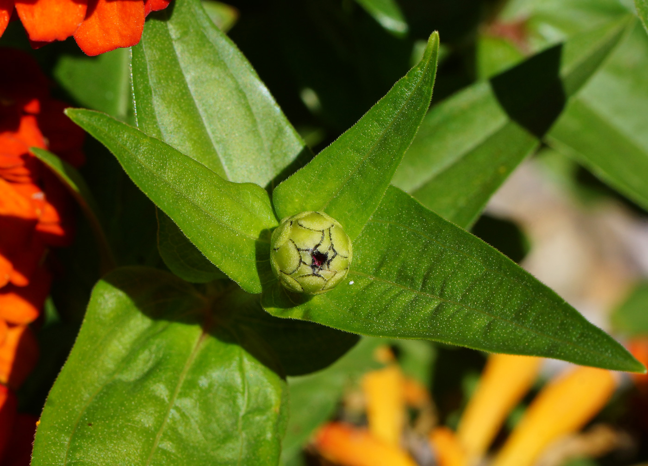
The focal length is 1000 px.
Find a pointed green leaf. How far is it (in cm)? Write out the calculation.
Position in the image: (449, 293)
Endpoints: (275, 285), (641, 365)
Apparent size = √((641 - 275)² + (365 - 285)²) = 375 px
Actual size ≈ 5.3 cm
Distance = focal length × actual size / apparent size = 1000 × 5.3 / 375 = 14.1 cm
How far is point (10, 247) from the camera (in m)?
0.162
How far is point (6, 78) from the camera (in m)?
0.171
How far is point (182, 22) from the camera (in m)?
0.154
